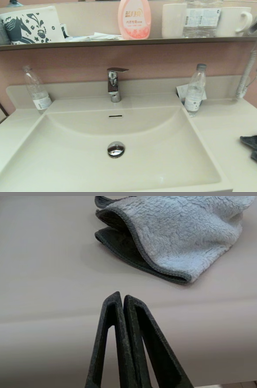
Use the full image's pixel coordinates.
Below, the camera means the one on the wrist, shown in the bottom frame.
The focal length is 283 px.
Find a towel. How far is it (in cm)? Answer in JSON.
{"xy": [182, 221], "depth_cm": 24.3}
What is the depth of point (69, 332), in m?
0.209
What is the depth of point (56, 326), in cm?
21.2
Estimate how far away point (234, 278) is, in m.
0.247
